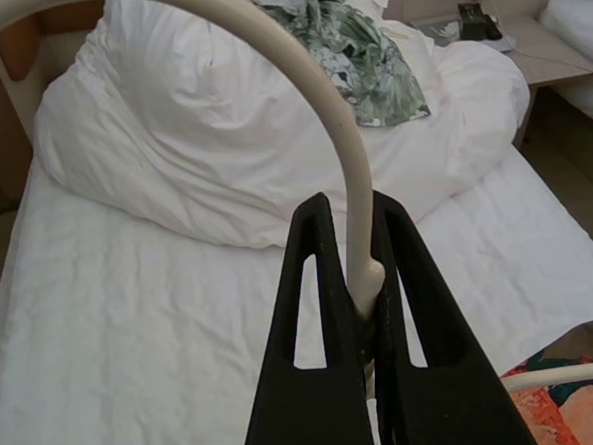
Give me the depth of the bunched white duvet seen at (173,139). Use cm.
=> 103.5 centimetres
At what distance from the camera does the green leafy garment seen at (350,50) appear (cm)?
=> 97.5 centimetres
I want the depth gap: how far behind the surface at (237,215) is the surface at (582,194) (cm)?
=> 96.1 centimetres
Could you estimate how much farther the surface at (27,63) is from the camera than the surface at (216,327) (cm)?
=> 46.4 centimetres
